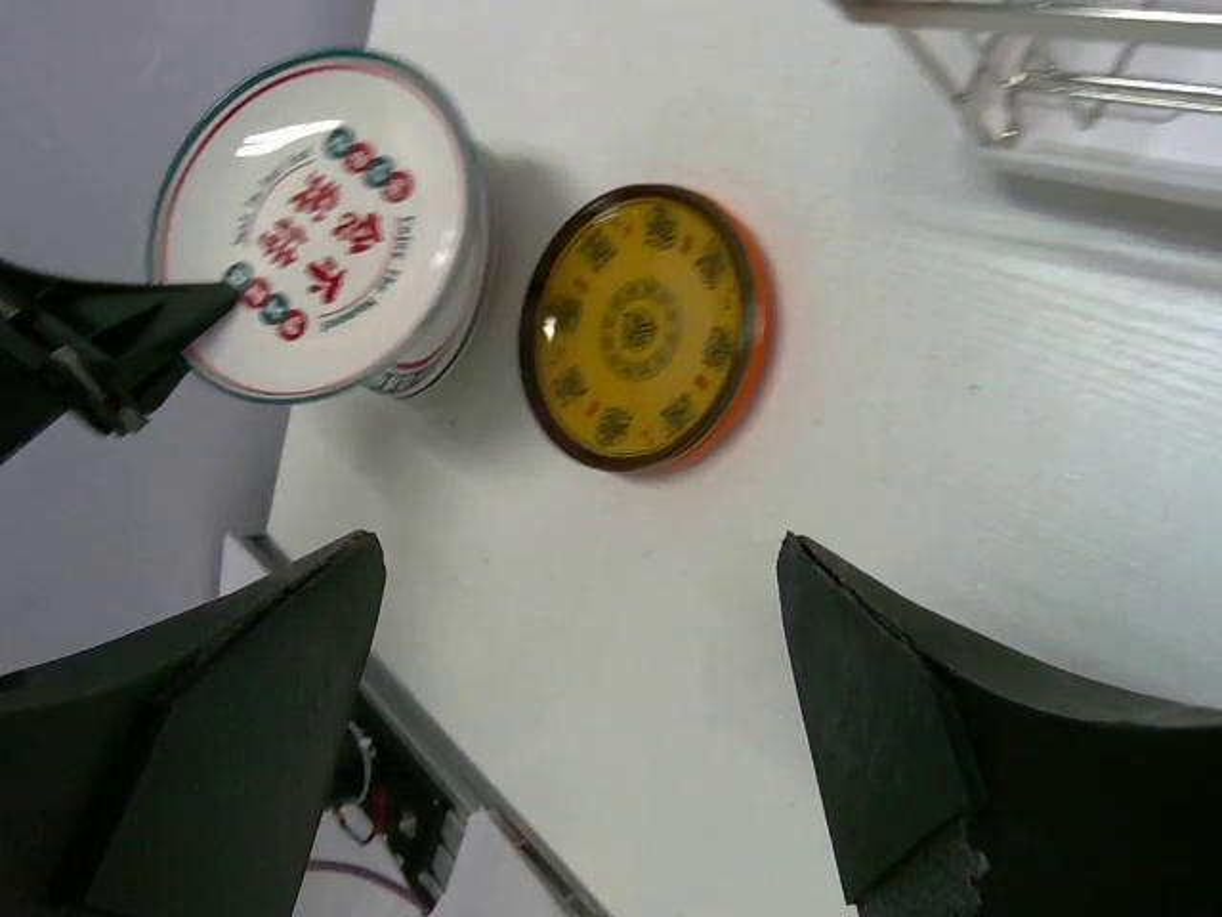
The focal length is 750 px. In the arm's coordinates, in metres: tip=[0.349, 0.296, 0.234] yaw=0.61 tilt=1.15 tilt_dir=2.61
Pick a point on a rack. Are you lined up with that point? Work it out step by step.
Rack: pixel (1072, 77)
Spot straight below the gripper: (952, 545)
Gap right in the image ≈ 0.058 m
Gap up in the image ≈ 0.161 m
Image right, in the arm's axes = (cos(yaw), sin(yaw)) = (cos(0.61), sin(0.61)) = (0.820, 0.573)
Image up, in the arm's axes = (-sin(yaw), cos(yaw)) = (-0.573, 0.820)
Move = gap right × image right + gap up × image up = 0.058 × (0.820, 0.573) + 0.161 × (-0.573, 0.820) = (-0.045, 0.165) m
Goal = tip + move = (0.349, 0.296) + (-0.045, 0.165) = (0.304, 0.461) m
Length of the move = √((-0.045)² + 0.165²) = 0.171 m
Lined up (within 0.02 m)? 0.171 ≥ 0.02, so no
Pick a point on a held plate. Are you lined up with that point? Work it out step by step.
Held plate: pixel (314, 218)
Spot straight below the gripper: (952, 545)
Gap right in the image ≈ -0.282 m
Gap up in the image ≈ 0.175 m
Image right, in the arm's axes = (cos(yaw), sin(yaw)) = (cos(0.61), sin(0.61)) = (0.820, 0.573)
Image up, in the arm's axes = (-sin(yaw), cos(yaw)) = (-0.573, 0.820)
Move = gap right × image right + gap up × image up = -0.282 × (0.820, 0.573) + 0.175 × (-0.573, 0.820) = (-0.332, -0.018) m
Goal = tip + move = (0.349, 0.296) + (-0.332, -0.018) = (0.017, 0.278) m
Length of the move = √((-0.332)² + (-0.018)²) = 0.332 m
Lined up (within 0.02 m)? 0.332 ≥ 0.02, so no
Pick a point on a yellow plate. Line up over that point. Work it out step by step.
Yellow plate: pixel (644, 325)
Spot straight below the gripper: (952, 545)
Gap right in the image ≈ -0.149 m
Gap up in the image ≈ 0.115 m
Image right, in the arm's axes = (cos(yaw), sin(yaw)) = (cos(0.61), sin(0.61)) = (0.820, 0.573)
Image up, in the arm's axes = (-sin(yaw), cos(yaw)) = (-0.573, 0.820)
Move = gap right × image right + gap up × image up = -0.149 × (0.820, 0.573) + 0.115 × (-0.573, 0.820) = (-0.188, 0.009) m
Goal = tip + move = (0.349, 0.296) + (-0.188, 0.009) = (0.161, 0.305) m
Length of the move = √((-0.188)² + 0.009²) = 0.188 m
Lined up already (within 0.02 m)? 0.188 ≥ 0.02, so no
